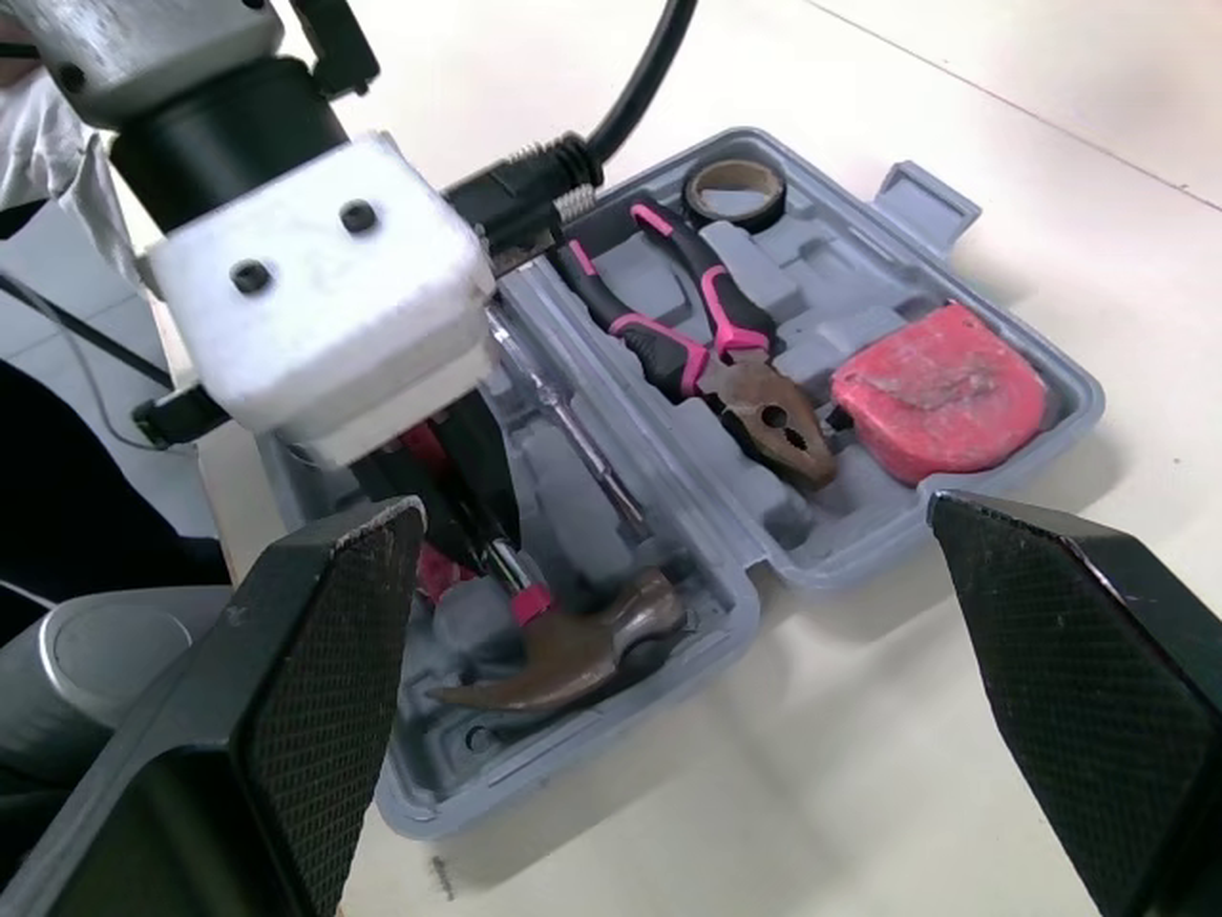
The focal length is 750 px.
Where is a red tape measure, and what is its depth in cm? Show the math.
Position in the image: (936, 392)
Edges: (869, 450), (1014, 348)
Size in the image = √((1014 - 869)² + (450 - 348)²) = 177 px
Actual size ≈ 5.8 cm
Depth = focal length · actual size / size in the image = 750 · 5.8 / 177 = 24.6 cm
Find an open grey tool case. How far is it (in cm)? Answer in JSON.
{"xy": [850, 287], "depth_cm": 28.2}
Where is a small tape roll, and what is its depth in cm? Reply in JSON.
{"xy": [730, 188], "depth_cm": 32.7}
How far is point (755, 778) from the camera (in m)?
0.199
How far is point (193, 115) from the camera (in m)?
0.144
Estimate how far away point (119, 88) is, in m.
0.137
